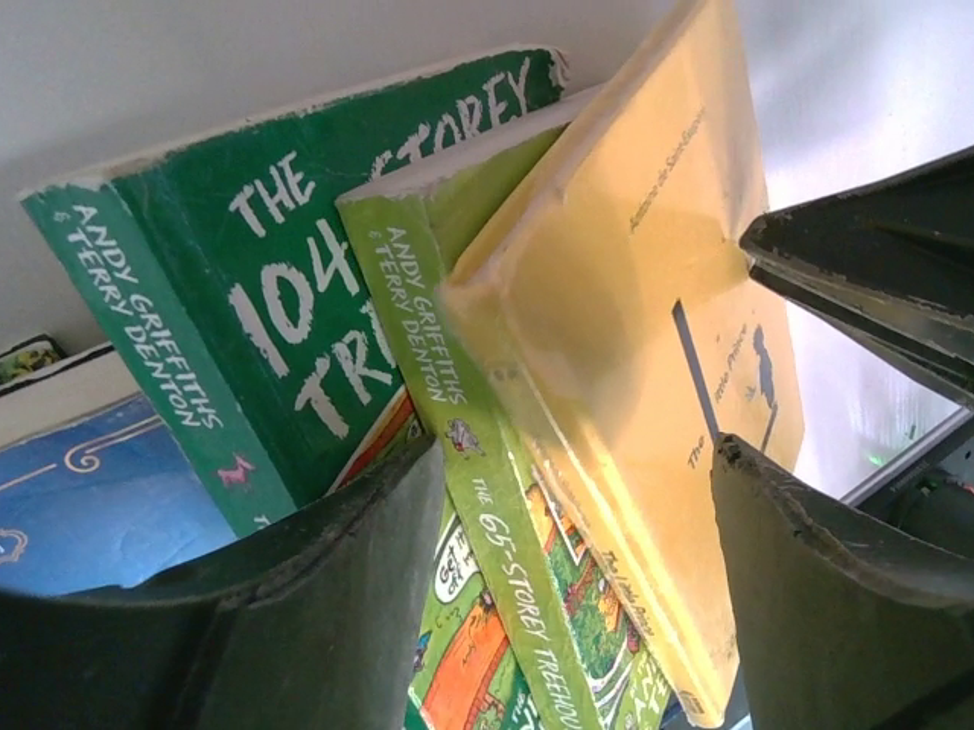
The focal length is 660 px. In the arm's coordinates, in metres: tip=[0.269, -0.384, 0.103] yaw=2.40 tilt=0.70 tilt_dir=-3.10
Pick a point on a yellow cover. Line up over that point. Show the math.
Yellow cover: at (621, 330)
Going straight down, the gripper lands at: (576, 445)
Error right in the image: about 0.013 m
Error up in the image: about 0.024 m
Image right, in the arm's axes = (cos(yaw), sin(yaw)) = (cos(2.40), sin(2.40)) = (-0.737, 0.675)
Image up, in the arm's axes = (-sin(yaw), cos(yaw)) = (-0.675, -0.737)
Move = error right * image right + error up * image up = 0.013 * (-0.737, 0.675) + 0.024 * (-0.675, -0.737) = (-0.026, -0.009) m
New position = tip + move = (0.269, -0.384) + (-0.026, -0.009) = (0.243, -0.393) m
Length of the move = sqrt((-0.026)^2 + (-0.009)^2) = 0.028 m
Already lined up (within 0.02 m)? 0.028 >= 0.02, so no
